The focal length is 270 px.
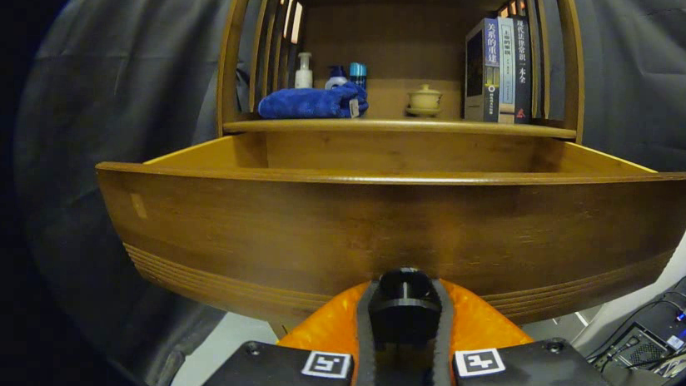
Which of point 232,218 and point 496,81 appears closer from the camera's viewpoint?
point 232,218

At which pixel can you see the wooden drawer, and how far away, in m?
(400, 228), 0.136 m

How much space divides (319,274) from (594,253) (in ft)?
0.594

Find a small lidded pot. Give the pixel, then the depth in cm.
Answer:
[425, 101], 56.0 cm

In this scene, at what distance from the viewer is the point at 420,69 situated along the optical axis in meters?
0.625

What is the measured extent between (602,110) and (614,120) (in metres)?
0.107

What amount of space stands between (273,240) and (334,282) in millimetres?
46

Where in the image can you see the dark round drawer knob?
(405, 288)

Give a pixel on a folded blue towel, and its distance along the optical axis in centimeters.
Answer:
(312,102), 45.7 centimeters

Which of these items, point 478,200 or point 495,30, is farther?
point 495,30

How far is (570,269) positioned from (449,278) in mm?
88

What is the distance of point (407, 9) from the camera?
56.8 cm

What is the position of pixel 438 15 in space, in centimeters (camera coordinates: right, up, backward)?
(22.9, 55.6, -55.7)

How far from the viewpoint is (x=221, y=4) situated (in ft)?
2.997

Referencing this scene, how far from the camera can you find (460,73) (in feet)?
1.987

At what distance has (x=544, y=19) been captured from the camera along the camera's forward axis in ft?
1.027

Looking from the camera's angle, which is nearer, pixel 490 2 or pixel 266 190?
pixel 266 190

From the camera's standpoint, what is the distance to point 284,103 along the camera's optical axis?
1.572 feet

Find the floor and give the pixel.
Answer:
[563,329]

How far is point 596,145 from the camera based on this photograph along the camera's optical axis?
851mm

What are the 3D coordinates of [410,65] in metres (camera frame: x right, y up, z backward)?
(0.164, 0.385, -0.626)

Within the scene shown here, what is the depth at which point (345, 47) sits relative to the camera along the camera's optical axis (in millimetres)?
642
